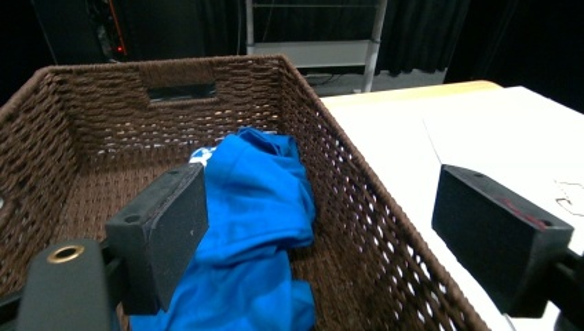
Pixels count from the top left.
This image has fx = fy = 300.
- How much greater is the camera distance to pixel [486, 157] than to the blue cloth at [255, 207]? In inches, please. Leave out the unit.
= 7.6
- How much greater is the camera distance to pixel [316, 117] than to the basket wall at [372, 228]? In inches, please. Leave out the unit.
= 3.1
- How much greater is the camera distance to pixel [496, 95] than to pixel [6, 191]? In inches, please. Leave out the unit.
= 13.9
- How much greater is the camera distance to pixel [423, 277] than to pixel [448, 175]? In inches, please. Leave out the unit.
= 2.5
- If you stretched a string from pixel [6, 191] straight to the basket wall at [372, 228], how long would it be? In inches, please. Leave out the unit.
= 10.9
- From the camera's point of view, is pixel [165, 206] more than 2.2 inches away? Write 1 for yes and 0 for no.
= 1
